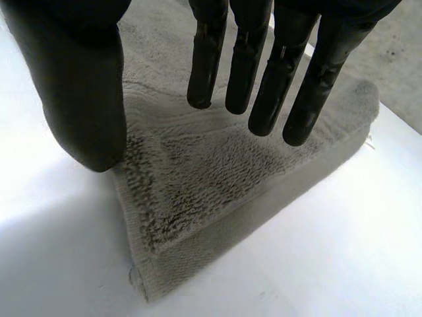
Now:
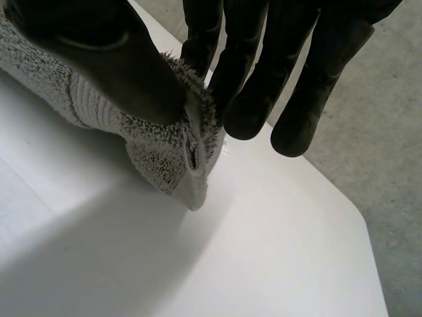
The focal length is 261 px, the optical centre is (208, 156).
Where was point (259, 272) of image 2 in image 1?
out of view
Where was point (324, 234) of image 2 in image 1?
out of view
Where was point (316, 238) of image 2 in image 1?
out of view
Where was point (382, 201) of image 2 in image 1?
out of view
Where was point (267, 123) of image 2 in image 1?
[408, 125]
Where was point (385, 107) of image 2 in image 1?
out of view
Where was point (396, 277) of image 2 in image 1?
out of view
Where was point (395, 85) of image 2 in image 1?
out of view
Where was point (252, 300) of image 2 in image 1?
out of view
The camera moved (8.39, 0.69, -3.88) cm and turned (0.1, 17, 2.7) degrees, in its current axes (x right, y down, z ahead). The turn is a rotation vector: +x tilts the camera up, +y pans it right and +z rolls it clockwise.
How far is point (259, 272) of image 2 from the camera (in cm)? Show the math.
Same point in image 1: out of view, so can't triangulate
Depth by eye ~ 26.2 cm
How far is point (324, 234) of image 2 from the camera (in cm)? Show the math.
Same point in image 1: out of view, so can't triangulate
Depth by eye ~ 40.9 cm
